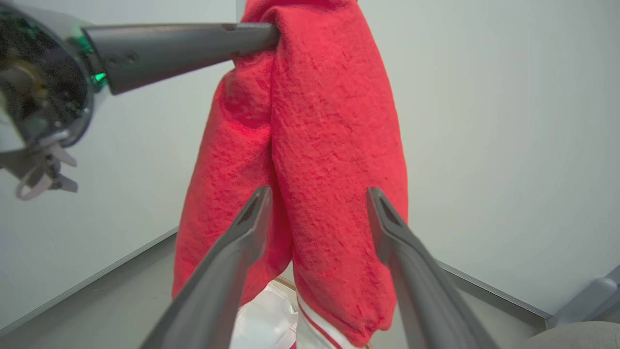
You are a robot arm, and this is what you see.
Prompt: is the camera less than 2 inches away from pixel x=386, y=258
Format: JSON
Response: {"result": false}

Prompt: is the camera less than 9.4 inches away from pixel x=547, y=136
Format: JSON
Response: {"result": false}

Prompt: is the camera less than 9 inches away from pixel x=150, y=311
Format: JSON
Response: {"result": false}

